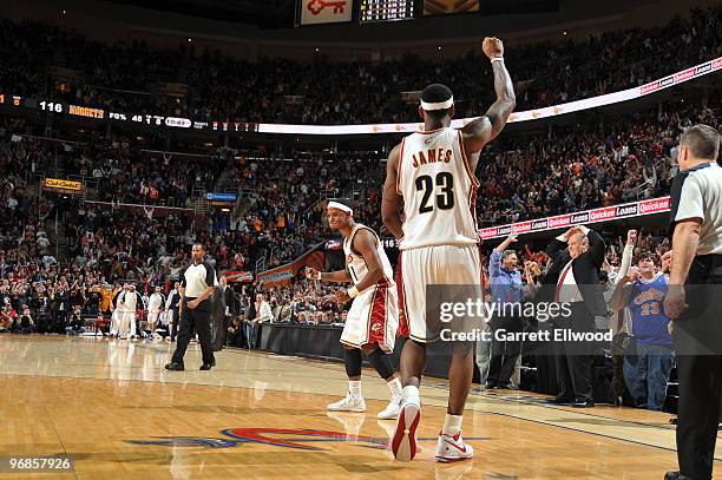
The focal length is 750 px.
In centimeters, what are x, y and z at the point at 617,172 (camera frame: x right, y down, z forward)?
(856, -224, 2486)

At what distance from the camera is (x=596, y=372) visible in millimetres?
8789

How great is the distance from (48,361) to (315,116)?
2894 centimetres

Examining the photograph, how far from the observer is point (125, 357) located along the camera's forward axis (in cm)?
1315

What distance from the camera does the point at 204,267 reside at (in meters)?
10.8

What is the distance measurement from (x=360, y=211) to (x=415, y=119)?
588 centimetres

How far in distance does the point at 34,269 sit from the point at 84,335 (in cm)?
465

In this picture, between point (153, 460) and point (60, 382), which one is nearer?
point (153, 460)

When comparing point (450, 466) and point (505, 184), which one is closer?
point (450, 466)

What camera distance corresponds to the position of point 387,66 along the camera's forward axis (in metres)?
40.3

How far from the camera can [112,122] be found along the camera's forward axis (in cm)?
3638

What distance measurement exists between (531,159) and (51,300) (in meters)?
19.7

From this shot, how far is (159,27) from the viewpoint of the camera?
40.8 m

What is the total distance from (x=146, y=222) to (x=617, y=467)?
32014 millimetres

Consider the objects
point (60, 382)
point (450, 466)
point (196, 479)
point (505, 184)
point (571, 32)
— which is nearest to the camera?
point (196, 479)

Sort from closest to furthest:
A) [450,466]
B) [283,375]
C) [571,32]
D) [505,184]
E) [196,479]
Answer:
[196,479], [450,466], [283,375], [505,184], [571,32]

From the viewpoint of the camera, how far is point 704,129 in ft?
12.6

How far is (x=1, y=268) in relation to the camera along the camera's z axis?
2623 centimetres

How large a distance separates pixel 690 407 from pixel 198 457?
242 centimetres

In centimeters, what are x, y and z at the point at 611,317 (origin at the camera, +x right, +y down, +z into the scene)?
(297, 92, 884)

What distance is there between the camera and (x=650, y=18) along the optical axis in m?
33.5

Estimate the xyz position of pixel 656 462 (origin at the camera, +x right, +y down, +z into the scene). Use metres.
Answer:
(1.76, 1.33, 4.44)

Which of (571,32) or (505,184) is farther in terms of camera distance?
(571,32)
